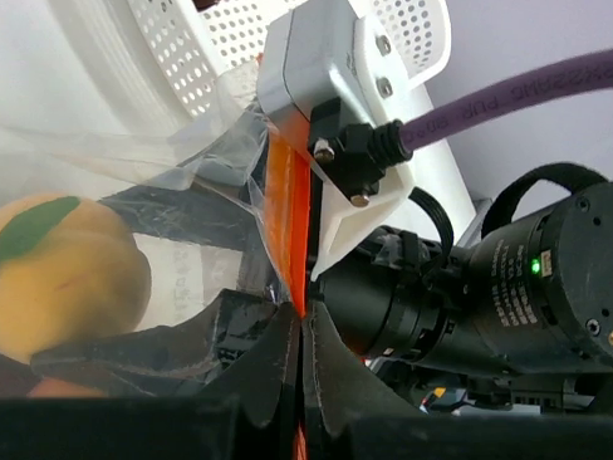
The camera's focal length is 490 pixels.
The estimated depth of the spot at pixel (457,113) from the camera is 4.3 inches.
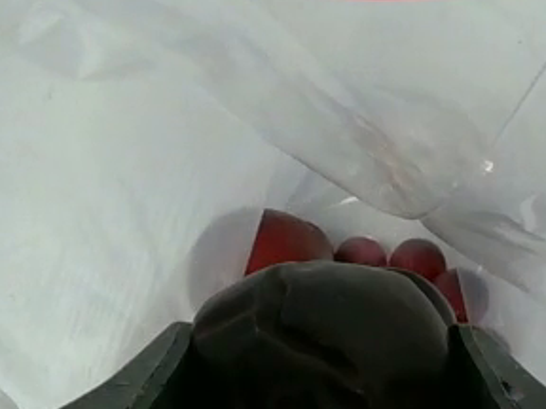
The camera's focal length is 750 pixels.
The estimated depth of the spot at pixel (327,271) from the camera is 5.3 inches.
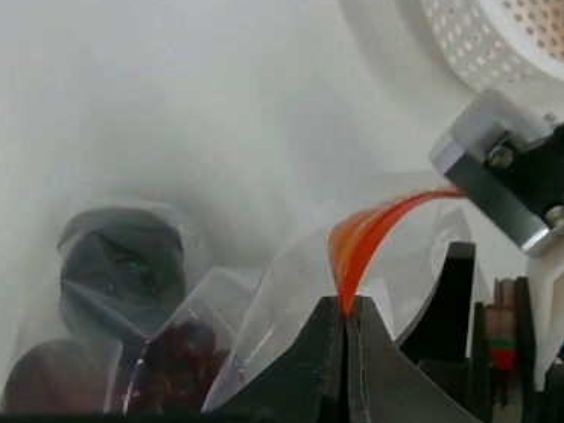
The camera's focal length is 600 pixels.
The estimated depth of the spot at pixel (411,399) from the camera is 3.2 inches.
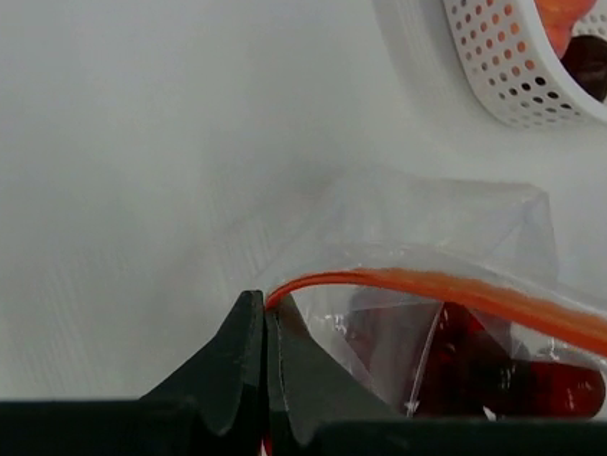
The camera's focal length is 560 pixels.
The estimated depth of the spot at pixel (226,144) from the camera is 12.8 inches.
